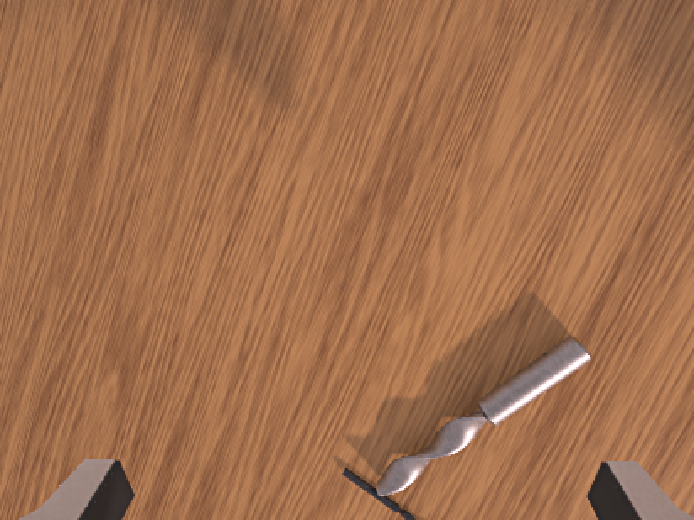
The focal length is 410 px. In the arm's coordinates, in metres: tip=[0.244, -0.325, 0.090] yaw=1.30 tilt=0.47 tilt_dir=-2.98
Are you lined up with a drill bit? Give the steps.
Drill bit: at (491, 409)
Where the gripper would land: (401, 378)
Offset right in the image ~ 0.034 m
Offset up in the image ~ -0.006 m
Image right, in the arm's axes = (cos(yaw), sin(yaw)) = (cos(1.30), sin(1.30)) = (0.267, 0.964)
Image up, in the arm's axes = (-sin(yaw), cos(yaw)) = (-0.964, 0.267)
Move = offset right * image right + offset up * image up = 0.034 * (0.267, 0.964) + (-0.006) * (-0.964, 0.267) = (0.015, 0.031) m
Goal = tip + move = (0.244, -0.325) + (0.015, 0.031) = (0.259, -0.294) m
Length of the move = sqrt(0.015**2 + 0.031**2) = 0.034 m
Lined up (within 0.02 m)? 0.034 >= 0.02, so no
